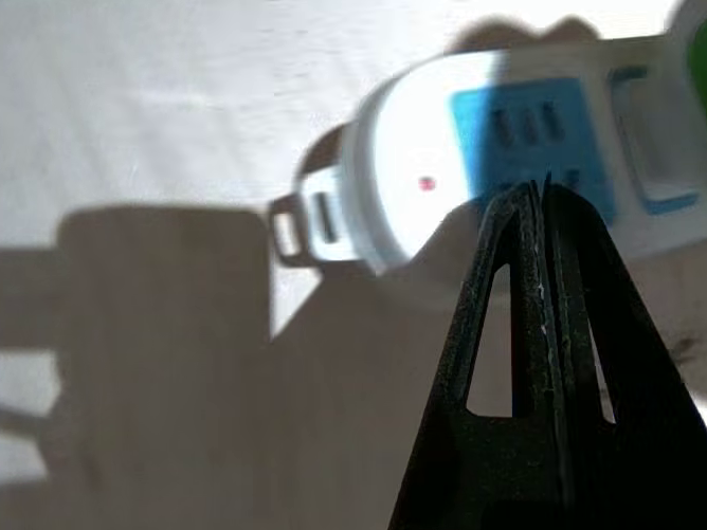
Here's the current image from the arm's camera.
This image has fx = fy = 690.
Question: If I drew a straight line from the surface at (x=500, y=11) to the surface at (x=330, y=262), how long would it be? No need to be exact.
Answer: Approx. 101 mm

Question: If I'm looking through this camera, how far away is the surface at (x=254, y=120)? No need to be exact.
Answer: Approx. 212 mm

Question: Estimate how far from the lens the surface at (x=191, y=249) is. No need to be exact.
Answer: Approx. 207 mm

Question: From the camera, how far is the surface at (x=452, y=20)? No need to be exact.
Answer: Approx. 222 mm

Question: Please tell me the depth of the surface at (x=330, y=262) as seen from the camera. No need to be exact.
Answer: Approx. 215 mm

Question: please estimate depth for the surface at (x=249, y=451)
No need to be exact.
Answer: Approx. 210 mm

